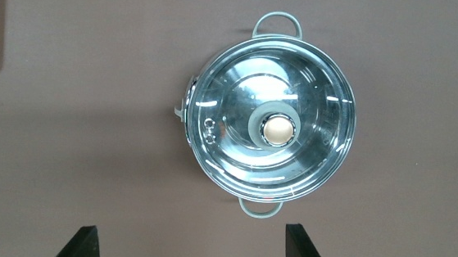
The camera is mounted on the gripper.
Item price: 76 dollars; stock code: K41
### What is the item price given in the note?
The item price is 76 dollars.

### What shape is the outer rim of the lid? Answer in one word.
Round

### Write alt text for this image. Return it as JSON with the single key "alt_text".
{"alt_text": "A shiny metal pot with a clear lid, seen from above on a plain brownish surface, with two dark gripper fingers at the bottom edge."}

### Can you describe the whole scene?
A shiny metal pot with a see-through lid sits on a plain brownish surface, seen from above. It has a loop handle on each of two opposite sides and a pale knob in the middle of the lid. Two dark gripper fingers poke in at the bottom edge of the view.

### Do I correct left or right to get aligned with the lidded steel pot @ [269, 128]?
right

